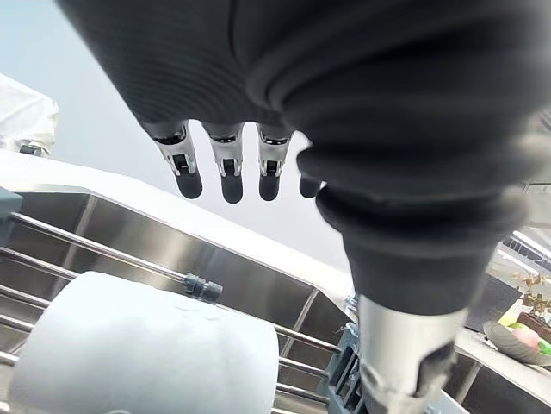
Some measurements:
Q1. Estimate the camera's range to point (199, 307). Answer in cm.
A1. It's 11.7 centimetres away.

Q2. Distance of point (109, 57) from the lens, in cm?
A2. 6.1 centimetres, roughly.

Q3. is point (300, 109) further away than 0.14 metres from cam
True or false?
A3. false

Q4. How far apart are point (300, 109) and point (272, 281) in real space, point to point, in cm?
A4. About 39.5 centimetres apart.

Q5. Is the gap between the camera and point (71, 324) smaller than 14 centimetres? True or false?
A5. true

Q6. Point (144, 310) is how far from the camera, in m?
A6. Somewhere near 0.110 metres.

